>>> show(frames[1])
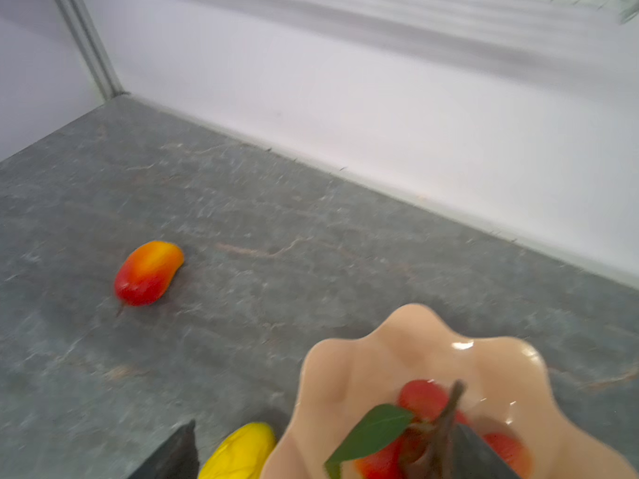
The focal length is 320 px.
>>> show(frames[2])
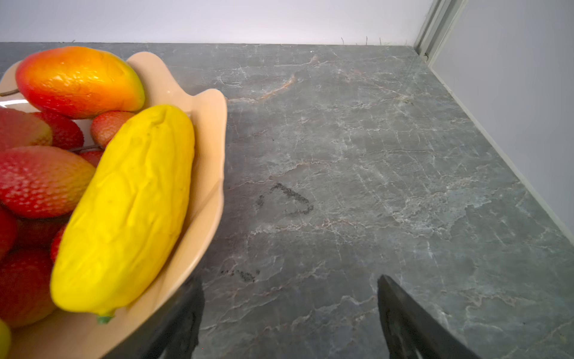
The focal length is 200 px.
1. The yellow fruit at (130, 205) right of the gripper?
no
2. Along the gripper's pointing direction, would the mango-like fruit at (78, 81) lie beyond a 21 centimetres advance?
no
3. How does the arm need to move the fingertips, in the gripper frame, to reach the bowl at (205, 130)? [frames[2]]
6.0 centimetres to the left / 4.7 centimetres up / 8.6 centimetres forward
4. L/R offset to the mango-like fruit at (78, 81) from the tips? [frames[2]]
15.5 centimetres to the left
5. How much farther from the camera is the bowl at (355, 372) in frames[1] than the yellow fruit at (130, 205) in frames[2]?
18.3 centimetres
